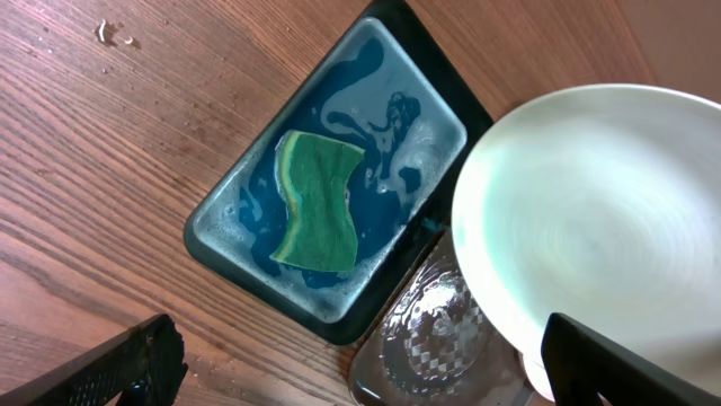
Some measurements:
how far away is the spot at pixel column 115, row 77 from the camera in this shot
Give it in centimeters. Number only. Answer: 26.0
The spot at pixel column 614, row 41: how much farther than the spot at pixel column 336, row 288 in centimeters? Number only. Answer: 14.6
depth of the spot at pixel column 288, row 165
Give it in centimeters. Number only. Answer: 31.5
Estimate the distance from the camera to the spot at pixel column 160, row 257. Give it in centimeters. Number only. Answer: 29.0
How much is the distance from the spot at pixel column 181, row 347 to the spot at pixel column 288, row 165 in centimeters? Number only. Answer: 23.0
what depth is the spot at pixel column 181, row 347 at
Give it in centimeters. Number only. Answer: 9.6
